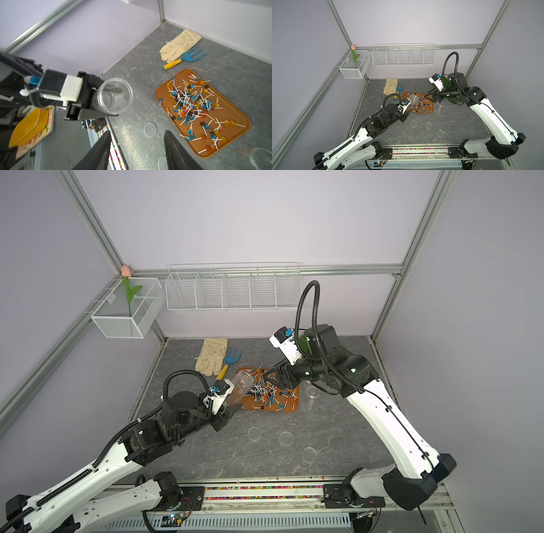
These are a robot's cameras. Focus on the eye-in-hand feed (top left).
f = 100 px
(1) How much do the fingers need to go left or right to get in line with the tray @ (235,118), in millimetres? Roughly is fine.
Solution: right by 359 millimetres
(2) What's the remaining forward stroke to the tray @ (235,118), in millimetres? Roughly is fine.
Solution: 198 millimetres
